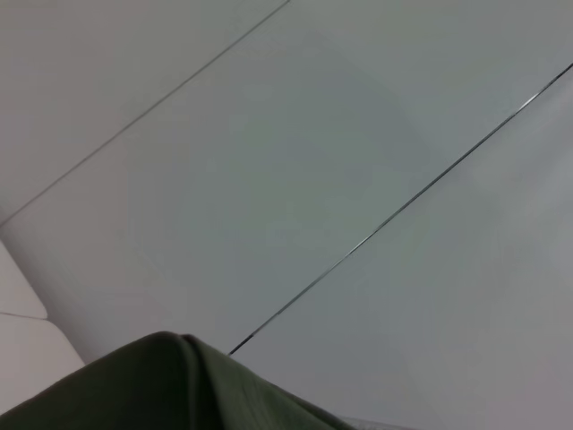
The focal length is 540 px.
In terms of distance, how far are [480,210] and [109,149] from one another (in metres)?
0.60

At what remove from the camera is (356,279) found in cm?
83.1

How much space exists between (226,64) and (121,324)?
456 mm

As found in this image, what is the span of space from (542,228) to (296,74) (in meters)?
0.45

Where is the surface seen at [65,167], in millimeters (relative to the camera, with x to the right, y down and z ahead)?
(-352, -85, 901)

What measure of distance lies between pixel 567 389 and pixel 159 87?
2.555ft

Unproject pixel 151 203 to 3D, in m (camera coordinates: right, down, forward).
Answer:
(-0.207, -0.024, 0.878)

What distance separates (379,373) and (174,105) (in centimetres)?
53.6

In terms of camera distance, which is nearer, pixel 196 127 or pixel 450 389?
pixel 450 389

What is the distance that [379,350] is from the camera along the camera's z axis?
80.7 centimetres

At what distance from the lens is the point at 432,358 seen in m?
0.80

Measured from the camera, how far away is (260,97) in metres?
0.91

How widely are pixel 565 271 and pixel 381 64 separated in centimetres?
42.9

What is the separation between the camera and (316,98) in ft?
2.95

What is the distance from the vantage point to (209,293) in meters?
0.84

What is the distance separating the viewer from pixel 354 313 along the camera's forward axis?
32.31 inches

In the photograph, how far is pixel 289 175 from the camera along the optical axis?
2.866 feet

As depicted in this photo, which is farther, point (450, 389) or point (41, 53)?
point (41, 53)

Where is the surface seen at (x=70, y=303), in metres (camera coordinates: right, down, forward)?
(-0.326, 0.131, 0.852)

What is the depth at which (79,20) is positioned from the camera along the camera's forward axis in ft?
3.13
